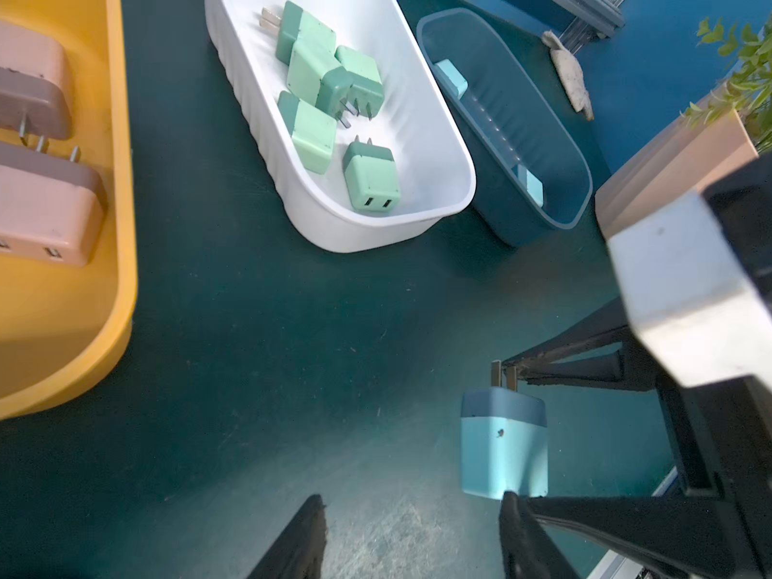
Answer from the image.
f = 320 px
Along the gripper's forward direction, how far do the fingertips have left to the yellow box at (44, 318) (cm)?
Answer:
7.9
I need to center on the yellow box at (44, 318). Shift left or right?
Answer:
left
